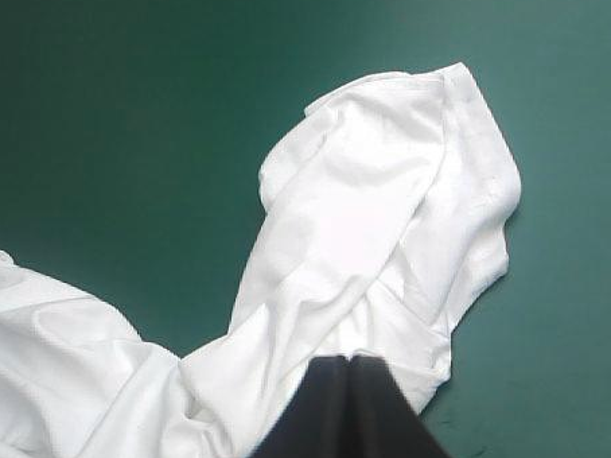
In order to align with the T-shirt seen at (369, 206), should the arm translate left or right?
Relative to my fingers, the T-shirt seen at (369, 206) is on my right.
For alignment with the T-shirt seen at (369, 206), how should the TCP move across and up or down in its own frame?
To center the T-shirt seen at (369, 206) on the tool axis, the gripper moves 1.6 cm right and 6.5 cm down.
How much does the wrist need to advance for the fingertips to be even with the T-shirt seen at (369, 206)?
The T-shirt seen at (369, 206) lies ahead of the gripper tips, along the gripper axis, by 30.2 cm.
